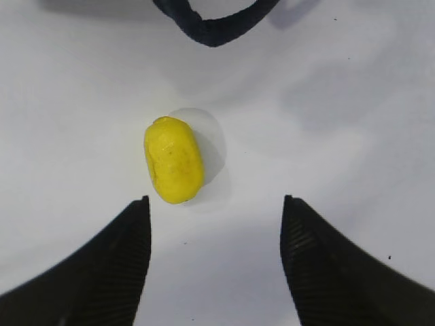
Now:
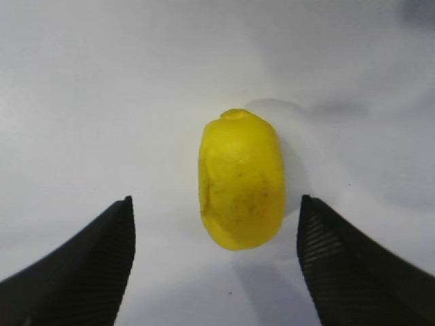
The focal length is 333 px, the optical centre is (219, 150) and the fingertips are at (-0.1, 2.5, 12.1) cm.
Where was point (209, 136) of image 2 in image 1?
[148, 135]
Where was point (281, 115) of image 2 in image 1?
[192, 116]
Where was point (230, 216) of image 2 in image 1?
[170, 179]
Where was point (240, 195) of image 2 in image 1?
[173, 164]
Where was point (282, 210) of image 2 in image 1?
[201, 170]
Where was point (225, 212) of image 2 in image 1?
[167, 177]
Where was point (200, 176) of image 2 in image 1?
[147, 159]
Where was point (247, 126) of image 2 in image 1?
[170, 124]
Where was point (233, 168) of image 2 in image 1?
[165, 149]
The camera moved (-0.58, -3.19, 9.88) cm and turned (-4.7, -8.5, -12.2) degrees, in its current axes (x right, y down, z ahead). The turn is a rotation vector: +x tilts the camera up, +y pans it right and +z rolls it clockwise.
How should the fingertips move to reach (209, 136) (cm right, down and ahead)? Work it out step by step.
In image 1: (148, 135)
Lens distortion: small
With the camera's turn undone = (148, 135) rotated by (4.7, 8.5, 12.2) degrees = (205, 99)
Disparity in y = 99 − 136 = -37 px
Pixels from centre = 99 − 150 = -51 px
Depth = (focal length × move down − pixels from centre × move ahead) ÷ disparity = (333 × (-3.19) − (-51) × 9.88) ÷ (-37) = (-1062.27 − (-503.88)) ÷ (-37) = -558.39 ÷ (-37) = 15.1 cm
Right of the camera = (x − centre x) × depth ÷ focal length = (209 − 219) × 15.1 ÷ 333 = -0.5 cm
Down from the camera = (y − centre y) × depth ÷ focal length = (136 − 150) × 15.1 ÷ 333 = -0.6 cm
Offset = (right, down, depth) − fingertips = (-0.5, -0.6, 15.1) − (-0.1, 2.5, 12.1) = (-0.4, -3.1, 3.0) cm
If I closed now, would that point be between the fingertips? no
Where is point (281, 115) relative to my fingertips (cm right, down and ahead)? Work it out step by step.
In image 1: (192, 116)
Lens distortion: small
With the camera's turn undone = (192, 116) rotated by (4.7, 8.5, 12.2) degrees = (252, 88)
Disparity in x = 252 − 281 = -29 px
Pixels from centre = 252 − 219 = 33 px
Depth = (focal length × move right − pixels from centre × move ahead) ÷ disparity = (333 × (-0.58) − 33 × 9.88) ÷ (-29) = (-193.14 − 326.04) ÷ (-29) = -519.18 ÷ (-29) = 17.9 cm
Right of the camera = (x − centre x) × depth ÷ focal length = (281 − 219) × 17.9 ÷ 333 = 3.3 cm
Down from the camera = (y − centre y) × depth ÷ focal length = (115 − 150) × 17.9 ÷ 333 = -1.9 cm
Offset = (right, down, depth) − fingertips = (3.3, -1.9, 17.9) − (-0.1, 2.5, 12.1) = (3.4, -4.4, 5.8) cm
If I closed now, would that point be between the fingertips? no
